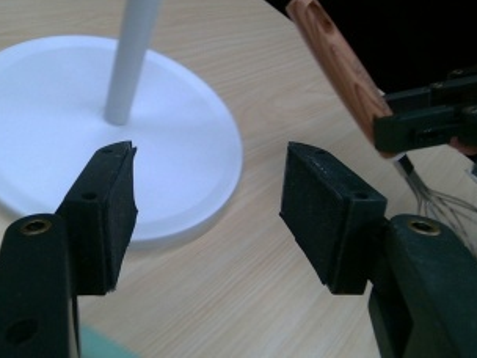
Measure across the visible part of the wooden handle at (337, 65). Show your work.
Actual span ≈ 1.9 cm
Edges: (326, 73), (355, 54)
Span in pixels = √((355 − 326)² + (73 − 54)²) = 35 px
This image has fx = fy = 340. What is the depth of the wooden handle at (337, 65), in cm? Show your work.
Distance from the camera = focal length × actual span / span in pixels = 340 × 1.9 / 35 = 18.5 cm
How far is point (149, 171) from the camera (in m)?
0.24
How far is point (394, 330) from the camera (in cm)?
6.6
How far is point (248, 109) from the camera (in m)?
0.34
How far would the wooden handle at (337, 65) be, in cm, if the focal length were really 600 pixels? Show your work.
Distance from the camera = focal length × actual span / span in pixels = 600 × 1.9 / 35 = 32.6 cm
